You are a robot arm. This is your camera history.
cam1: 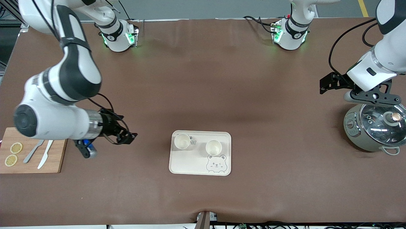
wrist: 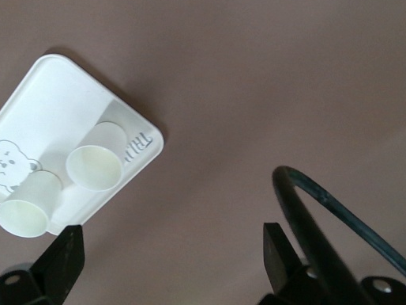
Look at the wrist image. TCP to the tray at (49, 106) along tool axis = 295 millimetres
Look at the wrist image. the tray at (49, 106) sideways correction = 199 millimetres left
